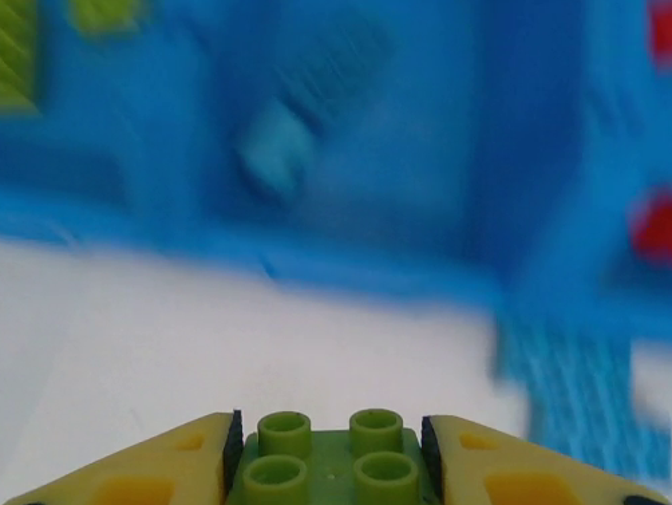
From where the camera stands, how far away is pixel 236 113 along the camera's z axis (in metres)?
0.266

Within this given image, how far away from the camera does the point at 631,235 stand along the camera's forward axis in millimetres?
290

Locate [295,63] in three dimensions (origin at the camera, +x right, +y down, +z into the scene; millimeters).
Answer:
(-21, -99, 273)

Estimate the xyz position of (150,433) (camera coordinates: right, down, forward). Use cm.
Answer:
(-8.6, 8.4, 24.2)

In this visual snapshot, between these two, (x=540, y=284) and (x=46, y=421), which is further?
(x=46, y=421)

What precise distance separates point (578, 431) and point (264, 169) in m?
0.192

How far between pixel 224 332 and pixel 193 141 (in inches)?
4.17

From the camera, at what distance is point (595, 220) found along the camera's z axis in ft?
0.609

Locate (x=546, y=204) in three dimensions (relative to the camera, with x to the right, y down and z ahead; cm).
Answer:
(7.6, -1.8, 19.2)

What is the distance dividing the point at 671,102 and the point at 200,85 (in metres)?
0.283

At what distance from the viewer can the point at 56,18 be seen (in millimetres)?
282

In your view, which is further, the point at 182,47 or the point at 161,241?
the point at 161,241

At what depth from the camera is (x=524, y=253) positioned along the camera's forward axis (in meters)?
0.204

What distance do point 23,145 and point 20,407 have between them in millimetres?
130

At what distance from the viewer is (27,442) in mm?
235

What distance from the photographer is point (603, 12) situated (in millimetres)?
191

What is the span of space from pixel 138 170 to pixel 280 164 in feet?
0.271

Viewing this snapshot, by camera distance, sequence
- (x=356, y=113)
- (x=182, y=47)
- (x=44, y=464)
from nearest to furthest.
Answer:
1. (x=182, y=47)
2. (x=44, y=464)
3. (x=356, y=113)

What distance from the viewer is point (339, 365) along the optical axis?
260mm

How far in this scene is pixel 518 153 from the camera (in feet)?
0.734

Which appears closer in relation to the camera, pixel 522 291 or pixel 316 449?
pixel 316 449

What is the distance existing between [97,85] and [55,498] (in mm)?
260

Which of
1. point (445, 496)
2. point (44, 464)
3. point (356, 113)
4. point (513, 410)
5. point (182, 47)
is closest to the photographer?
point (445, 496)
